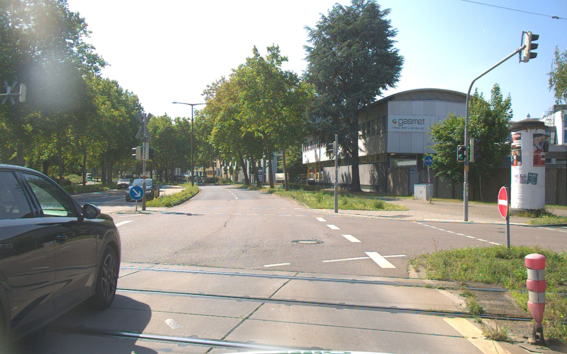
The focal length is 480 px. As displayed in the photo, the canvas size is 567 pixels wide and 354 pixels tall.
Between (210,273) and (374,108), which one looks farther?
(374,108)

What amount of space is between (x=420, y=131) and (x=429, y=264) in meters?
38.8

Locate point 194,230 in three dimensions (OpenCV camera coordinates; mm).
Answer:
(-2566, 1480, 13082)

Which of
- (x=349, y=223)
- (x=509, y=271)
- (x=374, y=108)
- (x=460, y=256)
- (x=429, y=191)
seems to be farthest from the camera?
(x=374, y=108)

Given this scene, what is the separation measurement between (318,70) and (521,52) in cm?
3188

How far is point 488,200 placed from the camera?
31888 millimetres

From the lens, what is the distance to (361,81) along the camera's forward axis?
44.1 metres

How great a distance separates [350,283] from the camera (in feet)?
23.0

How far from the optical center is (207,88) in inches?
2565

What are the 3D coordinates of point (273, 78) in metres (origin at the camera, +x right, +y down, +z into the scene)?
(-1.24, -7.87, 40.87)

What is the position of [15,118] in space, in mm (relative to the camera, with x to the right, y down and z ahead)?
(-20115, -3938, 35192)

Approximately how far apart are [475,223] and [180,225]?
10.1 metres

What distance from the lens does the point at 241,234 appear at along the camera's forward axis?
39.9ft

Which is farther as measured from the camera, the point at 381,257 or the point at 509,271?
the point at 381,257

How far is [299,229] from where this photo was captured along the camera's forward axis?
539 inches

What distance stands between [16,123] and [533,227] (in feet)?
117

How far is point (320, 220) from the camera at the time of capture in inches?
673

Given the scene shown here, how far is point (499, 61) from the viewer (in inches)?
627

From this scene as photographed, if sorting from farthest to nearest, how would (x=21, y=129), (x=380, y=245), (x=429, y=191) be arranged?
(x=21, y=129), (x=429, y=191), (x=380, y=245)

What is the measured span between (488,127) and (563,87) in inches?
279

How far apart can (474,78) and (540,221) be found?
559cm

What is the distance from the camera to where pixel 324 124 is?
144 feet

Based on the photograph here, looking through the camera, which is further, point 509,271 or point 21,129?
point 21,129
